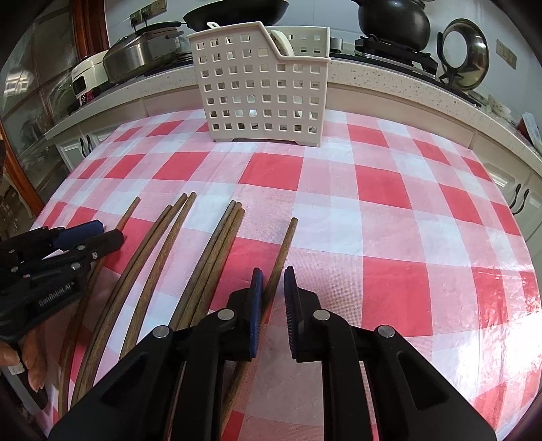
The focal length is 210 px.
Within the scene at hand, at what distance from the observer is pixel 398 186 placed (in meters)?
0.187

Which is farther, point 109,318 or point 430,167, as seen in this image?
point 430,167

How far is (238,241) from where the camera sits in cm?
15.3

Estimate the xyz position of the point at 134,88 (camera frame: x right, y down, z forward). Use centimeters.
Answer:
(-30.5, -30.1, 31.2)

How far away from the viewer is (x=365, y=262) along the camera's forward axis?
0.137 metres

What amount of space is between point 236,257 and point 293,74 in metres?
0.180

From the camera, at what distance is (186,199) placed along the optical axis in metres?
0.185

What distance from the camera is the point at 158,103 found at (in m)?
0.361

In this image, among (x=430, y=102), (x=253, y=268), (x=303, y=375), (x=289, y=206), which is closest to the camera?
(x=303, y=375)

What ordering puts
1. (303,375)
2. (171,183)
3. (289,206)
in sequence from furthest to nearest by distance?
(171,183) > (289,206) > (303,375)

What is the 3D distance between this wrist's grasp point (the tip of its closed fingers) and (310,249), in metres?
0.036

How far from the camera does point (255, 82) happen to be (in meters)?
0.183

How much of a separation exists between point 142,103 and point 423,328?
1.986 feet

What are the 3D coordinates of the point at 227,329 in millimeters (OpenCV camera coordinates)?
(-16, 38, 68)

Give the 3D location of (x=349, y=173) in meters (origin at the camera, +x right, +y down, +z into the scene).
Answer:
(0.079, -0.053, 0.200)

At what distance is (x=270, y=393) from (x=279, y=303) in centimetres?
5.7

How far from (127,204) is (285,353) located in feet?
0.689

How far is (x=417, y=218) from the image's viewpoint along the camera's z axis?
158 mm

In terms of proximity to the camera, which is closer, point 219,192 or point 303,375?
point 303,375

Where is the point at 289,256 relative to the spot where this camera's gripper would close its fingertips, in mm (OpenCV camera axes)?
(11, -14, 14)

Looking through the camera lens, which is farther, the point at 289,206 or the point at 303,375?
the point at 289,206

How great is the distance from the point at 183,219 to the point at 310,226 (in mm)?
106

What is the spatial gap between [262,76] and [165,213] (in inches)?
6.57

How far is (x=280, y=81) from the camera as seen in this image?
0.178 m

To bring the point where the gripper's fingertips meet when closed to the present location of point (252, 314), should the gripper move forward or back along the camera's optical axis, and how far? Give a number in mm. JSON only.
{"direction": "back", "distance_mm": 53}

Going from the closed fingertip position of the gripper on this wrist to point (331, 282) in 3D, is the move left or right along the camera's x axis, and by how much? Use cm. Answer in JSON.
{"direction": "right", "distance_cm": 3.8}

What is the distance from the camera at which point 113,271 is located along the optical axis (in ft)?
0.450
